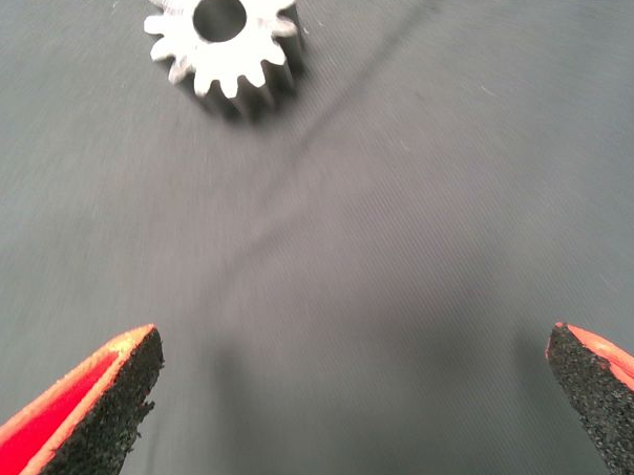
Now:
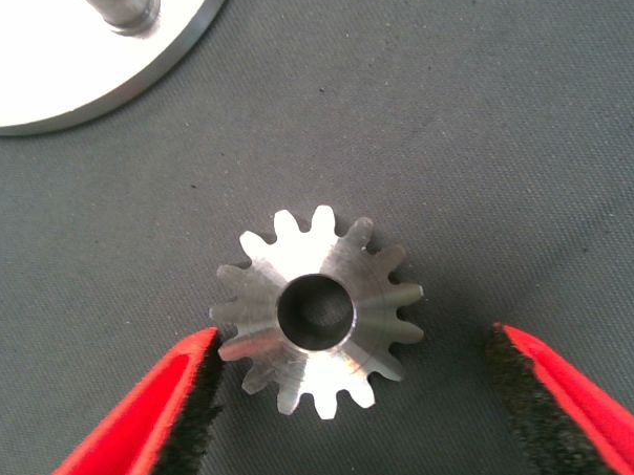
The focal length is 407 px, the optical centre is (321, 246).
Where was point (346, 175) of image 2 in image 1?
out of view
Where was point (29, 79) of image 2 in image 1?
out of view
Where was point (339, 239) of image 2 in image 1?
out of view
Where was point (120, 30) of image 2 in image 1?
out of view
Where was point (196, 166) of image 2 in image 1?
out of view
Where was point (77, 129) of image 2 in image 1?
out of view
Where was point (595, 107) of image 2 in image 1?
out of view
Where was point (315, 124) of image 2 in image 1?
out of view
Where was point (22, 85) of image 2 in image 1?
out of view
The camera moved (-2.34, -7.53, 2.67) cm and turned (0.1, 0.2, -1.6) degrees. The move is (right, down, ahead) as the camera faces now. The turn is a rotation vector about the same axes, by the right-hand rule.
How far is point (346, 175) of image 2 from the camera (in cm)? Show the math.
Same point in image 1: out of view, so can't triangulate
Depth: about 9.7 cm
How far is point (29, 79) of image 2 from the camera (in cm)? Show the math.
Same point in image 1: out of view, so can't triangulate
Depth: about 9.7 cm
